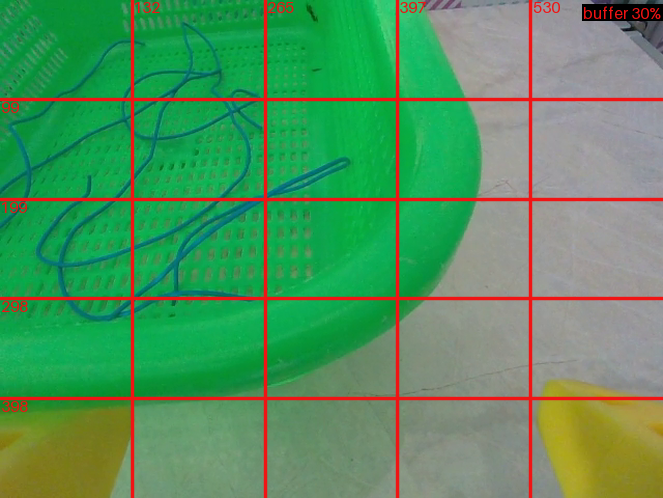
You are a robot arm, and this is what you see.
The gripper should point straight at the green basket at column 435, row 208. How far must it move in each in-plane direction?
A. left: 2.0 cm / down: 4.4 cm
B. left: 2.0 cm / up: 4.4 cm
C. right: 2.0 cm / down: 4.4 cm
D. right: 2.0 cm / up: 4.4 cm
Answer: D.
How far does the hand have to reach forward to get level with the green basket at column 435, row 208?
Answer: 0.9 cm.
